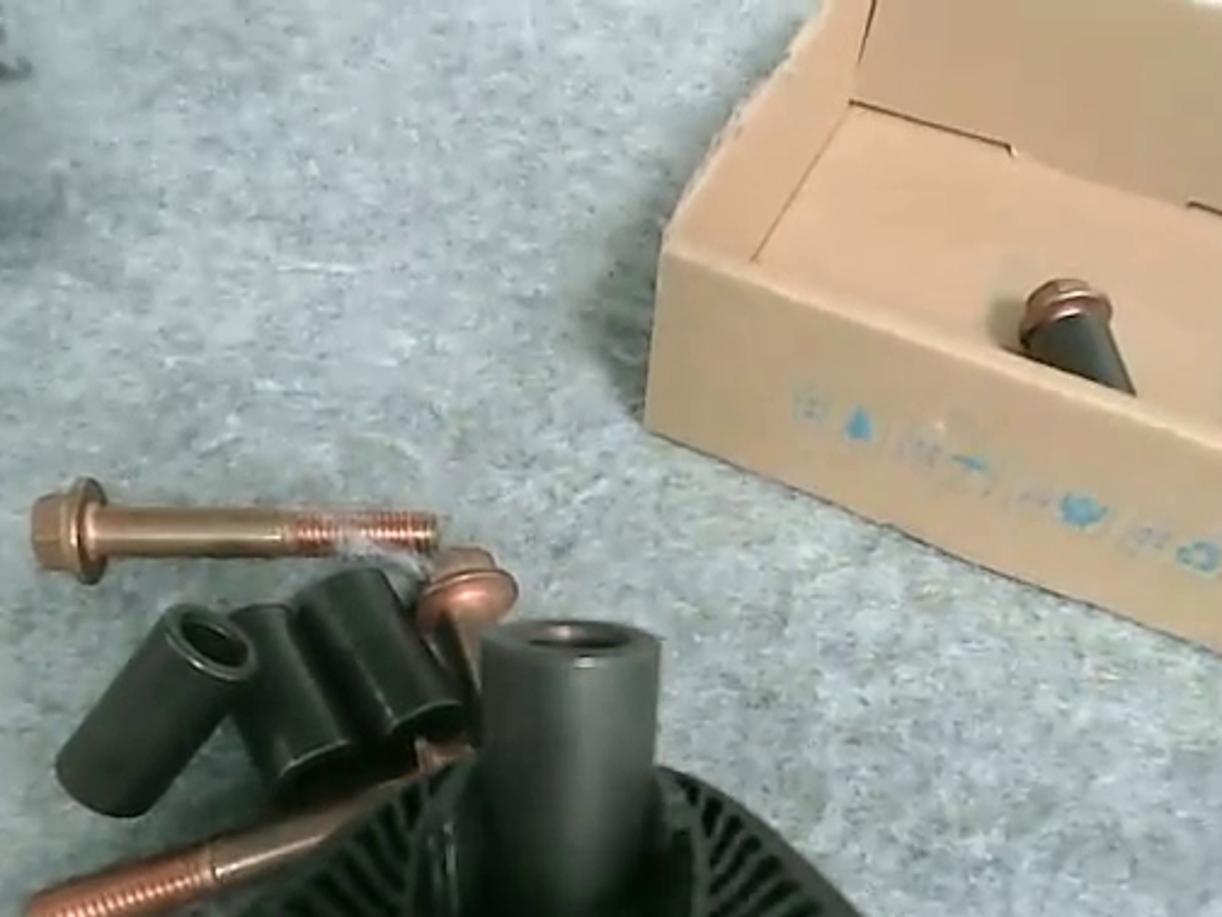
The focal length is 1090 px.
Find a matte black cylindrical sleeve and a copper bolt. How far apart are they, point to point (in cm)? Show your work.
Matte black cylindrical sleeve: pixel (161, 709), depth ≈ 17.3 cm
Copper bolt: pixel (78, 532), depth ≈ 20.4 cm
Difference across the image ≈ 4.1 cm
Depth difference = 20.4 − 17.3 = 3.1 cm
Distance = √(difference across the image² + depth difference²) = √(4.1² + 3.1²) = 5.1 cm
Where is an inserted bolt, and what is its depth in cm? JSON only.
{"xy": [1065, 326], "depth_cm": 24.5}
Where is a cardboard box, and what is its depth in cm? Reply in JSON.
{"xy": [941, 156], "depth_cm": 30.6}
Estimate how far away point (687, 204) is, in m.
0.209
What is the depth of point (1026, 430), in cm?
19.6
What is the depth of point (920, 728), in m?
0.204
